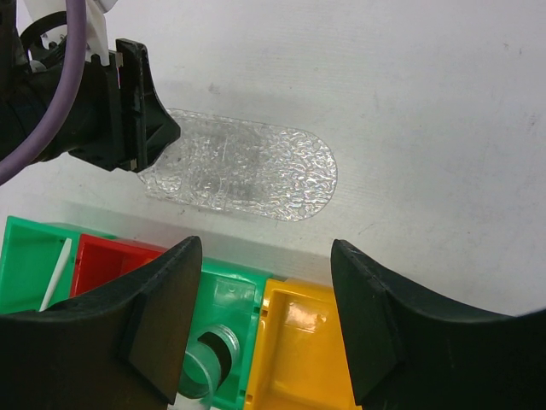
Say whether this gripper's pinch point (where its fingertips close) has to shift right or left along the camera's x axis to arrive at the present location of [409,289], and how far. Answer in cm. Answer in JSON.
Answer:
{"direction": "right", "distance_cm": 3.9}

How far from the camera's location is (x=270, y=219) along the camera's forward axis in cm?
43.0

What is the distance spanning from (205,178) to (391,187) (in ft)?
0.782

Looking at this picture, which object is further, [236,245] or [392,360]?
[236,245]

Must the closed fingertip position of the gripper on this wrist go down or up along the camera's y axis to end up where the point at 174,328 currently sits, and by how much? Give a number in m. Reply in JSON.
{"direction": "down", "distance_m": 0.022}

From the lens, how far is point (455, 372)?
0.056 m

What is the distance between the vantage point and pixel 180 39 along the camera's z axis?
0.476 m

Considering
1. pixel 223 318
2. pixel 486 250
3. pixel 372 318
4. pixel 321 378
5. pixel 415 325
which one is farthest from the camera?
pixel 223 318

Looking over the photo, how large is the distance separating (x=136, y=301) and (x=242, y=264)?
1.187 feet

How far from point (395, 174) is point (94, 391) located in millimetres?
382

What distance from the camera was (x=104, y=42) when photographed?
22.7cm

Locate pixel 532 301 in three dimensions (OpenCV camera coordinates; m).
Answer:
(0.278, 0.103, 0.353)

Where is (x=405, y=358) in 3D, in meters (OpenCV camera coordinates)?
(0.028, 0.032, 0.070)

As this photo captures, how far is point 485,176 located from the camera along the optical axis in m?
0.370

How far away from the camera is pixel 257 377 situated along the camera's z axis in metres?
0.341

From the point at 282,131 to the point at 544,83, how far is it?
0.960ft

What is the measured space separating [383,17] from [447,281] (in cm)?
32.2

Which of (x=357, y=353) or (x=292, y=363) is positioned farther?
(x=292, y=363)

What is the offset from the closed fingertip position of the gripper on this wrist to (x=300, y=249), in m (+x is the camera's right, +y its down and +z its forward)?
(0.040, 0.038, 0.269)

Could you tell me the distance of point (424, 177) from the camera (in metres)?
0.386

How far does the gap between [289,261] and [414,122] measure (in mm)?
223

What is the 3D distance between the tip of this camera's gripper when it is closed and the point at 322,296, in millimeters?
203

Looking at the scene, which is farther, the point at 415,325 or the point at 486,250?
the point at 486,250

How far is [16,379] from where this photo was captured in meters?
0.047

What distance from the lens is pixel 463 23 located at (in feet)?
1.256

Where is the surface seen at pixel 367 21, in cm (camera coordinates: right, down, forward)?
(11.9, -22.4, 41.1)

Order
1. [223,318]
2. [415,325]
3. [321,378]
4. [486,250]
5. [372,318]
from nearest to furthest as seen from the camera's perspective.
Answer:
[415,325] → [372,318] → [486,250] → [321,378] → [223,318]
